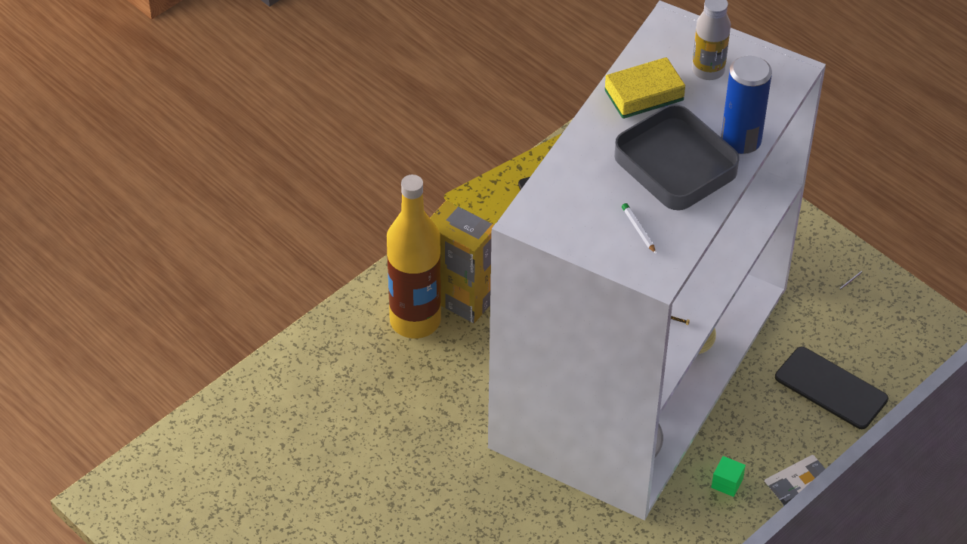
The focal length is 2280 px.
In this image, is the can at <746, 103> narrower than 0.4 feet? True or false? True
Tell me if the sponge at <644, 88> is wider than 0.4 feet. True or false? False
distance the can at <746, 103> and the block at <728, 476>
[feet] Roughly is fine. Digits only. 2
